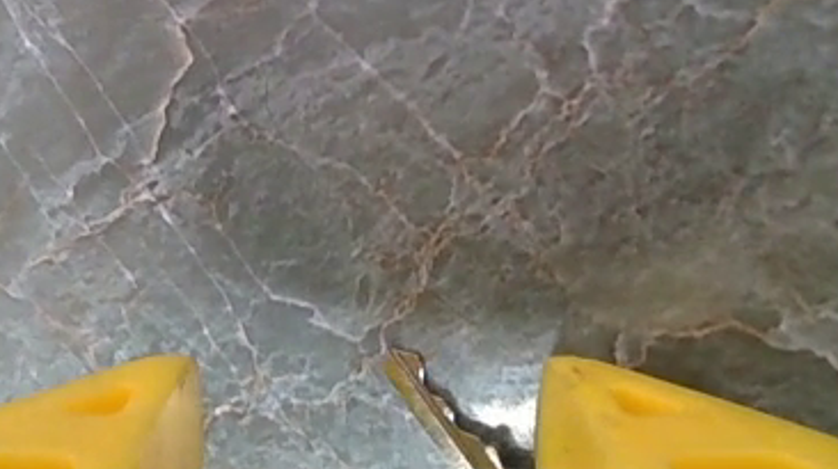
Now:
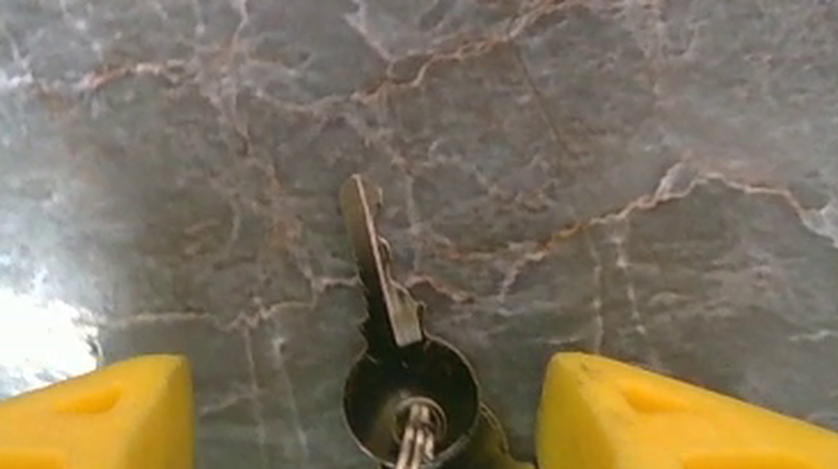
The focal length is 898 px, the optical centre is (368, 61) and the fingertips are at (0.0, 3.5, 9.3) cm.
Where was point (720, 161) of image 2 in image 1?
[653, 318]
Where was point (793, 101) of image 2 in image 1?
[683, 237]
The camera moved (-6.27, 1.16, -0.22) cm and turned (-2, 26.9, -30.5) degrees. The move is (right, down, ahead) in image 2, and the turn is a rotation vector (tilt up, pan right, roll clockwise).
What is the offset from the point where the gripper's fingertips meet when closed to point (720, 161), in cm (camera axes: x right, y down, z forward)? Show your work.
In image 1: (653, 318)
Lens distortion: small
Without the rotation = (653, 318) rotated by (2, -26.9, 30.5) degrees = (80, 282)
Shift in x = 80 - 720 = -640 px
Pixels from centre = 80 - 368 = -288 px
Depth = (focal length × move right - pixels from centre × move ahead) / shift = (898 × (-6.27) - (-288) × (-0.22)) / (-640) = (-5630.46 - 63.36) / (-640) = -5693.82 / (-640) = 8.9 cm
Right of the camera = (x - centre x) × depth / focal length = (720 - 368) × 8.9 / 898 = 3.5 cm
Down from the camera = (y - centre y) × depth / focal length = (161 - 61) × 8.9 / 898 = 1.0 cm
From the fingertips = (right, down, depth) - fingertips = (3.5, 1.0, 8.9) - (0.0, 3.5, 9.3) = (3.5, -2.5, -0.4) cm
Between the fingers? no
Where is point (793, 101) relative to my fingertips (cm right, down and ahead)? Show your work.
In image 1: (683, 237)
Lens distortion: small
Without the rotation = (683, 237) rotated by (2, -26.9, 30.5) degrees = (147, 223)
Shift in x = 147 - 793 = -646 px
Pixels from centre = 147 - 368 = -221 px
Depth = (focal length × move right - pixels from centre × move ahead) / shift = (898 × (-6.27) - (-221) × (-0.22)) / (-646) = (-5630.46 - 48.62) / (-646) = -5679.08 / (-646) = 8.8 cm
Right of the camera = (x - centre x) × depth / focal length = (793 - 368) × 8.8 / 898 = 4.2 cm
Down from the camera = (y - centre y) × depth / focal length = (101 - 61) × 8.8 / 898 = 0.4 cm
From the fingertips = (right, down, depth) - fingertips = (4.2, 0.4, 8.8) - (0.0, 3.5, 9.3) = (4.2, -3.1, -0.5) cm
Between the fingers? no
